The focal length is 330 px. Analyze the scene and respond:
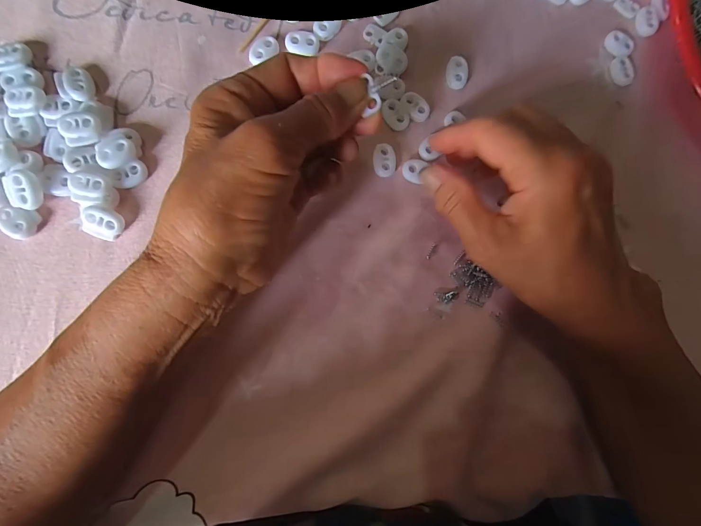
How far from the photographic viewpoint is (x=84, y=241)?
0.20 metres

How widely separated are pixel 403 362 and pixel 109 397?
0.16 m

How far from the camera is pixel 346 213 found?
0.23 meters

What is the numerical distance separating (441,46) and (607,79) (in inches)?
5.20

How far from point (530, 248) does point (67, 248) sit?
0.27 m

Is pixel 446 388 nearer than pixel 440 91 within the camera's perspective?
Yes

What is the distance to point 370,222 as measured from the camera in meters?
0.23

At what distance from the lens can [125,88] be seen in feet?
0.69

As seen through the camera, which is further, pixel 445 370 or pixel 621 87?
pixel 621 87

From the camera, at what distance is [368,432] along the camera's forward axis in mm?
211

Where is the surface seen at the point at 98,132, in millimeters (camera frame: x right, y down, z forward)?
(-152, -79, 200)

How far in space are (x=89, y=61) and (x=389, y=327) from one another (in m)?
0.26

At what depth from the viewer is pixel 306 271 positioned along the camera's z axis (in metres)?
0.22

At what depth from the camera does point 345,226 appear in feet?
0.74

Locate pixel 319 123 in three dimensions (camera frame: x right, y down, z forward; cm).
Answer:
(-1.3, -6.0, 14.3)

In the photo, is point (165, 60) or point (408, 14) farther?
point (408, 14)

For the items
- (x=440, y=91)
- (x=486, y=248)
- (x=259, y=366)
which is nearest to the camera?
(x=486, y=248)

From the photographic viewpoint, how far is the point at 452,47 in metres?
0.24

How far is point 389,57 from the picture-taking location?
225 mm

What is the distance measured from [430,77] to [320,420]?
0.808 ft

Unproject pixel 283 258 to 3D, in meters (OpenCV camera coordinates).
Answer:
(-0.043, -0.003, 0.216)

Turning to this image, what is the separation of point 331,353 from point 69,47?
25.5cm

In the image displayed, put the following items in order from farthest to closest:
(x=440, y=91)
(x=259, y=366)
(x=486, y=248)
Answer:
1. (x=440, y=91)
2. (x=259, y=366)
3. (x=486, y=248)
